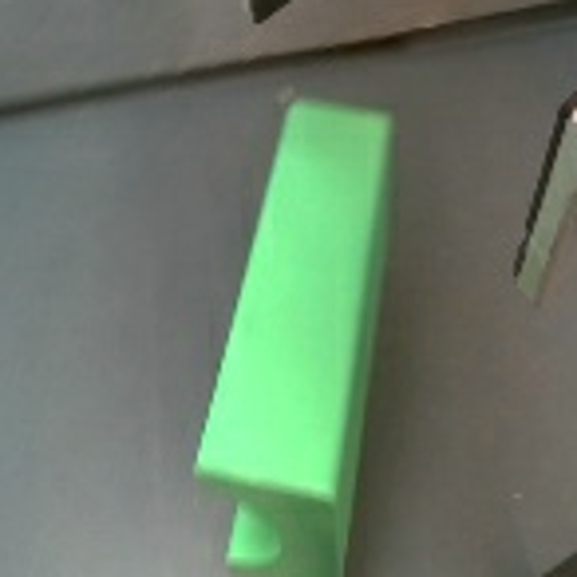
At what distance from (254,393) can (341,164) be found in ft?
0.21

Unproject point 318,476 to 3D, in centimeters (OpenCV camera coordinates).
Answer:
(0.7, 3.3, 14.9)

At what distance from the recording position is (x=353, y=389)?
164mm

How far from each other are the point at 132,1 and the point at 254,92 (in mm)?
65

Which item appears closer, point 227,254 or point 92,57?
point 227,254

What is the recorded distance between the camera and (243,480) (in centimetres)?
15.1

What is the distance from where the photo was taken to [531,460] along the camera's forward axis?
8.13 inches

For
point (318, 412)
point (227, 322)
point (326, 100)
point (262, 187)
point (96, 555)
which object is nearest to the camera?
point (318, 412)

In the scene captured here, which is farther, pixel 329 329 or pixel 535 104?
pixel 535 104

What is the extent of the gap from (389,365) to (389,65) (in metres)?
0.13

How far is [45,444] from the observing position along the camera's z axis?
0.23 meters

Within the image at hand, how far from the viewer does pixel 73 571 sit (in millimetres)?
206

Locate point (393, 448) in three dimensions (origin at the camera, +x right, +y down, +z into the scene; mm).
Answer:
(36, 41, 214)

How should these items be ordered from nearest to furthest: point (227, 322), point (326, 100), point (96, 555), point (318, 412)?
1. point (318, 412)
2. point (96, 555)
3. point (227, 322)
4. point (326, 100)

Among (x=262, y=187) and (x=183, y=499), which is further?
(x=262, y=187)

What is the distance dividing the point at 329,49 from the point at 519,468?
0.592 feet

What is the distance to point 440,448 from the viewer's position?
0.21 metres

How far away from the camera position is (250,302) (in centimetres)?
17.3

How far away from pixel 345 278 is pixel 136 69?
0.17 meters

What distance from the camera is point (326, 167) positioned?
0.636ft

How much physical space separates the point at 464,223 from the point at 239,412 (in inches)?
5.37

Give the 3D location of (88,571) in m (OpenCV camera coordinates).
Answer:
(-0.062, 0.066, 0.205)

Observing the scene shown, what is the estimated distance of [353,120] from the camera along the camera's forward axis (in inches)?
7.97
